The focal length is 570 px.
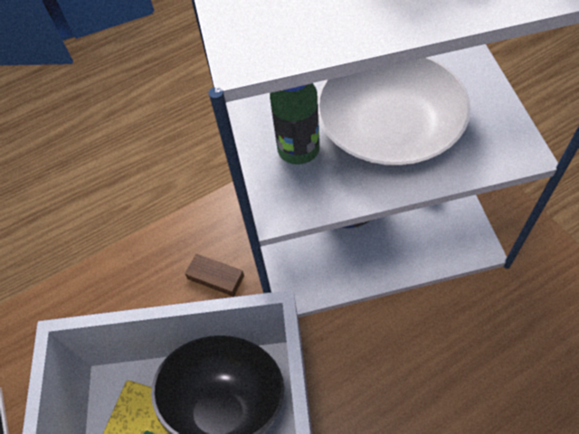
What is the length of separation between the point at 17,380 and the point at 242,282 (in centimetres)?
28.5

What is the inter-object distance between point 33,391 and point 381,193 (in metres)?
0.377

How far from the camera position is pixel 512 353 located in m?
0.648

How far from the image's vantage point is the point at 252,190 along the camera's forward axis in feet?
1.787

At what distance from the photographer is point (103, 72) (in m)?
1.805

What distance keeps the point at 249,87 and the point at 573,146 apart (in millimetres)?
307

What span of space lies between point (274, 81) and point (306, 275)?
38.3 cm

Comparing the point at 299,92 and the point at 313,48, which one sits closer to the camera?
the point at 313,48

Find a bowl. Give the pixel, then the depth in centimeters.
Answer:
(395, 111), 57.7 centimeters

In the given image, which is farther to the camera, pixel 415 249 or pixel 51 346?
pixel 415 249

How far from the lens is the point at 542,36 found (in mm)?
1750

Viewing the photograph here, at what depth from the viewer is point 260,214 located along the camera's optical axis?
1.739 ft

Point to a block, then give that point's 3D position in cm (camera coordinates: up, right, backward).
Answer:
(214, 275), at (-7.2, -9.2, -70.8)

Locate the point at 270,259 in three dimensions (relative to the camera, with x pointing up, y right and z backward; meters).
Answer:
(-0.054, -0.023, -0.720)

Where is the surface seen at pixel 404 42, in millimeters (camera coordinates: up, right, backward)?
(111, 73, -363)

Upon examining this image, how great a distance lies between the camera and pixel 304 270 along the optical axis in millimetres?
709

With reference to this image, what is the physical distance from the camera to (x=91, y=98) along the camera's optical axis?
5.747 feet

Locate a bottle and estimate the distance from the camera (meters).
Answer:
[296, 123], 0.505 meters

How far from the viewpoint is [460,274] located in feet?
2.275
